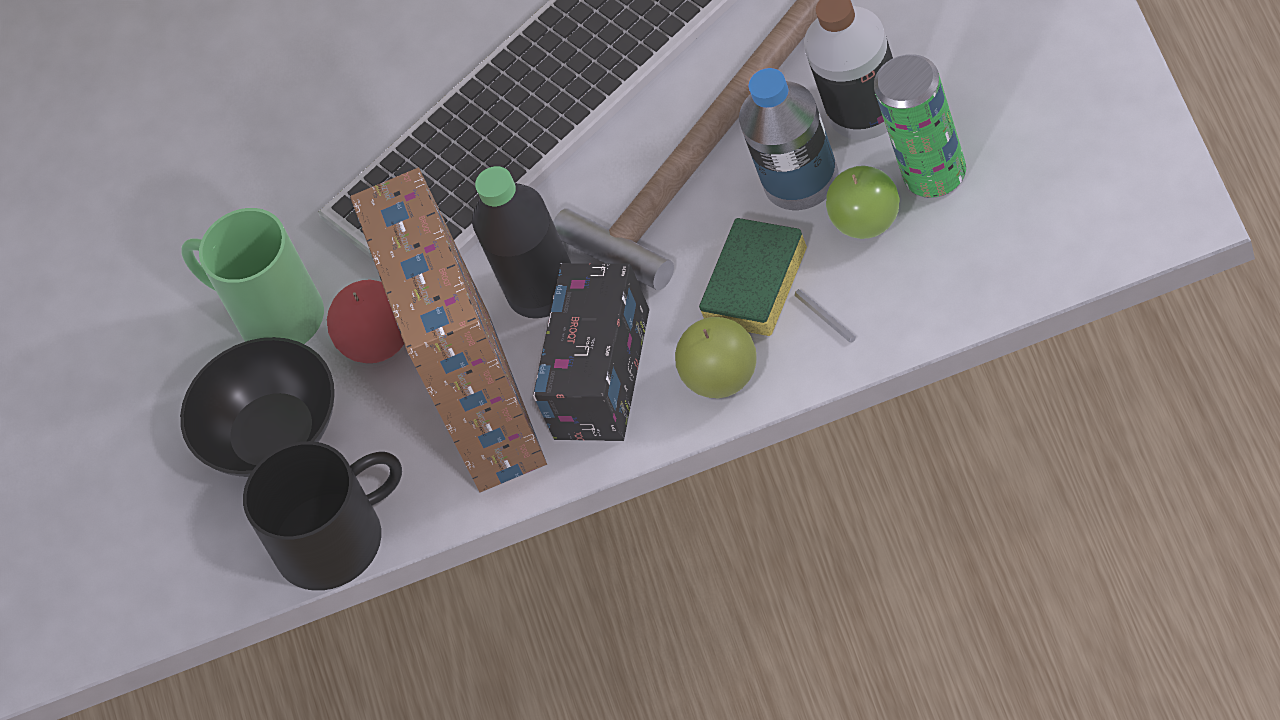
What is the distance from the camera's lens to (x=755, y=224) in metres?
3.597

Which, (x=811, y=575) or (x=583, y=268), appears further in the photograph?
(x=811, y=575)

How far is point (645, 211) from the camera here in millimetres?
3636

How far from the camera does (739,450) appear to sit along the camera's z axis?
11.600 feet

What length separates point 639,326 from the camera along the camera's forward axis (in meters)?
3.581

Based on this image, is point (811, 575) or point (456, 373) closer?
point (456, 373)

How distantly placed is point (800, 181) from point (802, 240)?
49 millimetres

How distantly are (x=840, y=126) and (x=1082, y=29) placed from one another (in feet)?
0.716

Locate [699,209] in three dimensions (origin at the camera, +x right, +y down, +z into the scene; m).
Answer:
(0.049, -0.125, 3.652)

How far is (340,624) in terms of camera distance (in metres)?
4.439

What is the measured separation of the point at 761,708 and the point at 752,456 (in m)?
0.290

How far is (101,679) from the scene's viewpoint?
3.538 metres

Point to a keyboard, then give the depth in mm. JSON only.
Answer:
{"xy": [531, 102], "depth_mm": 3734}

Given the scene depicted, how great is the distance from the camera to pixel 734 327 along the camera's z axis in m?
3.514

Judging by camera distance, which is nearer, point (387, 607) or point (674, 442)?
point (674, 442)

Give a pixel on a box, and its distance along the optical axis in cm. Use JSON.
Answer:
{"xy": [447, 330], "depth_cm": 337.8}

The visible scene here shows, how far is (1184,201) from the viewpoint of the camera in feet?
11.621

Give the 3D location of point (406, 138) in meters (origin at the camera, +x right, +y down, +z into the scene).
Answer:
(-0.199, -0.189, 3.745)

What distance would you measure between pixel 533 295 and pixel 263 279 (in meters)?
0.221
